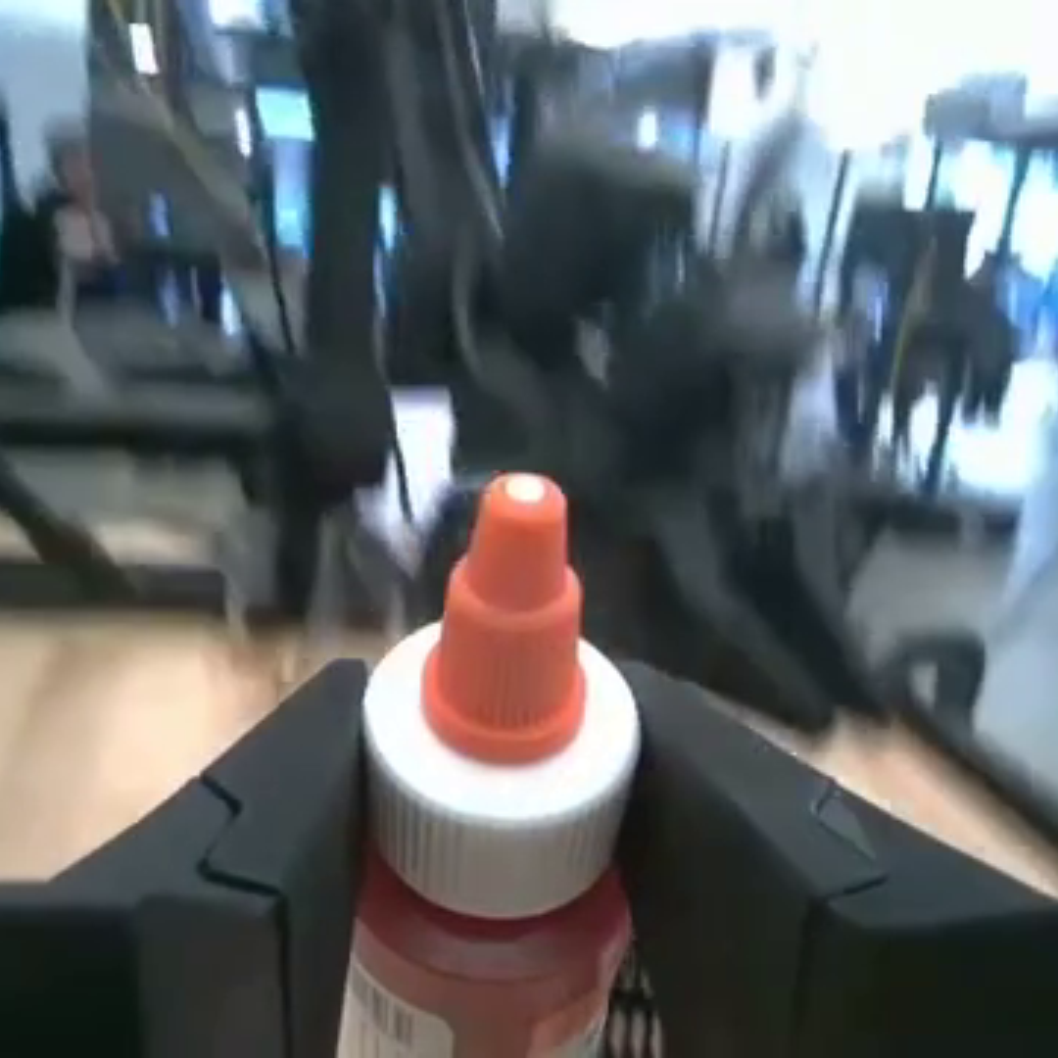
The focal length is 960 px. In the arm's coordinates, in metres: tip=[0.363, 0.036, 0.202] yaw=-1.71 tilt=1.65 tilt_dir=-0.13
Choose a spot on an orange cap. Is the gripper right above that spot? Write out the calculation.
Orange cap: pixel (501, 665)
Where the gripper would land: below the picture
Error right in the picture ≈ -0.005 m
Error up in the picture ≈ -0.024 m (as if seen from straight overhead; perspective puts the point's pixel above the landing spot)
Picture right, in the arm's axes = (cos(yaw), sin(yaw)) = (cos(-1.71), sin(-1.71)) = (-0.139, -0.990)
Picture up, in the arm's axes = (-sin(yaw), cos(yaw)) = (0.990, -0.139)
Move = error right · picture right + error up · picture up = -0.005 · (-0.139, -0.990) + (-0.024) · (0.990, -0.139) = (-0.023, 0.008) m
Target = tip + move = (0.363, 0.036) + (-0.023, 0.008) = (0.340, 0.044) m
Length of the move = √((-0.023)² + 0.008²) = 0.024 m
Lined up (within 0.02 m)? 0.024 ≥ 0.02, so no
